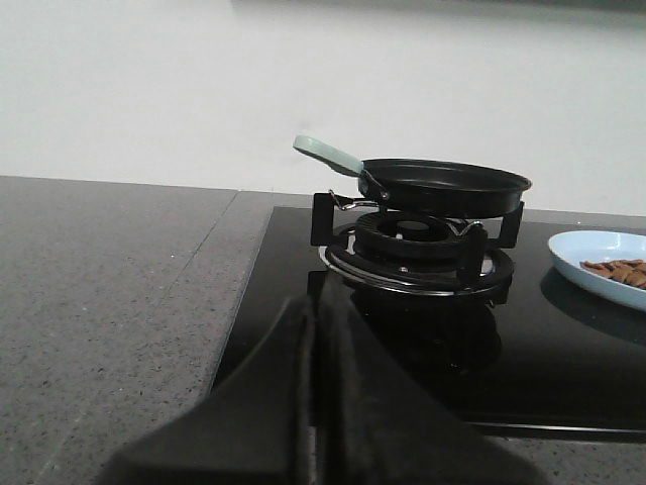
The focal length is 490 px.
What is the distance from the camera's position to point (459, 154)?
0.734 meters

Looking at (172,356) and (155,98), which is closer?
(172,356)

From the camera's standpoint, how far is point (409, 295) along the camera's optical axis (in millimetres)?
402

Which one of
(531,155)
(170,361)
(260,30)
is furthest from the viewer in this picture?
(531,155)

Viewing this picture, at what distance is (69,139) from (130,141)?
8.7cm

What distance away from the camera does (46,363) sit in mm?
294

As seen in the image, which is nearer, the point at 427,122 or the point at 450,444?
the point at 450,444

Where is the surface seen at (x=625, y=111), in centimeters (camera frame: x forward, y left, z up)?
(71.7, -43.3, 15.6)

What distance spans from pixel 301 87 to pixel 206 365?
489 millimetres

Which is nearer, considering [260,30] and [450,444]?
[450,444]

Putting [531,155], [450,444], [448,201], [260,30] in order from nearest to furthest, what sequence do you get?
[450,444] → [448,201] → [260,30] → [531,155]

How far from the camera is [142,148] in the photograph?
0.726 metres

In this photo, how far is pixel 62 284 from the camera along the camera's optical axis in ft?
1.308

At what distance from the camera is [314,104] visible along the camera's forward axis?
2.330 ft

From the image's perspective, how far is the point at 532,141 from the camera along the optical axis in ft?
2.393

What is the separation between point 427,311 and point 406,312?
0.057ft

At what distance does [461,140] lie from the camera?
72.8cm

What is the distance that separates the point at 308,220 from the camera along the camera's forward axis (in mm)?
605

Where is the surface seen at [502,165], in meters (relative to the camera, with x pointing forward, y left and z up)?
(0.740, -0.265, 0.082)

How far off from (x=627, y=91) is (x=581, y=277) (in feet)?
1.393

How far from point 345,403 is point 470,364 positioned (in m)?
0.257

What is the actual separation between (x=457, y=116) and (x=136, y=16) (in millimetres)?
464

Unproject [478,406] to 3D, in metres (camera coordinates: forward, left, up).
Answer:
(0.272, -0.085, -0.102)
